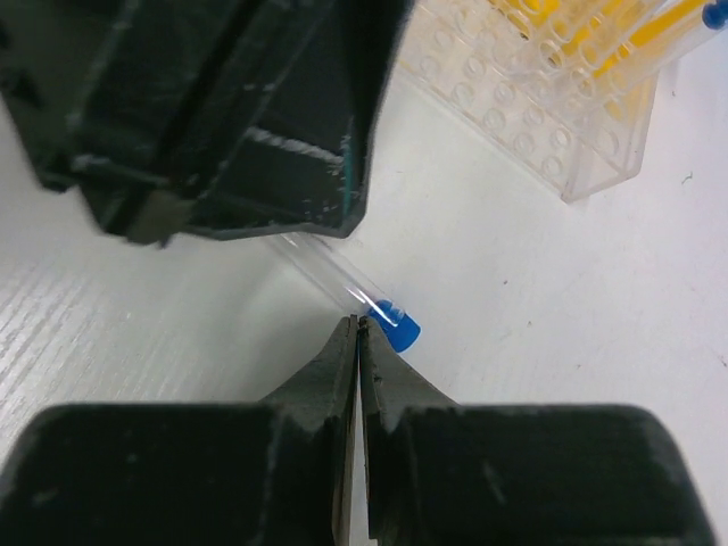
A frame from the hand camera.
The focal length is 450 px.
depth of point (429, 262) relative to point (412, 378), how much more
Point (429, 262) is 84mm farther back.
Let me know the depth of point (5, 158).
Close to 121mm.
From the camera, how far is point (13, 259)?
Roughly 117mm from the viewpoint.
